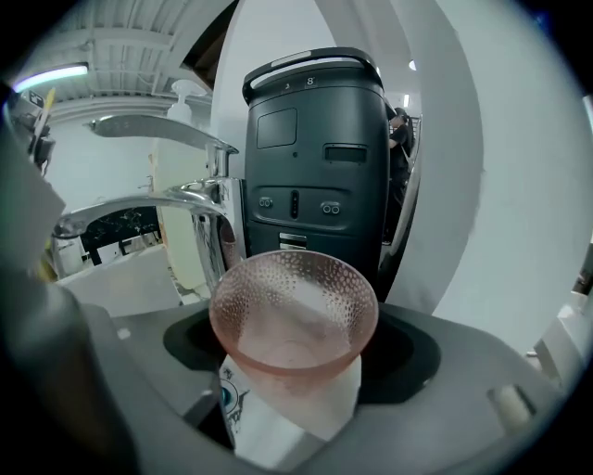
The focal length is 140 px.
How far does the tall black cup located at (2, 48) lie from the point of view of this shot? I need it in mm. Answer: not found
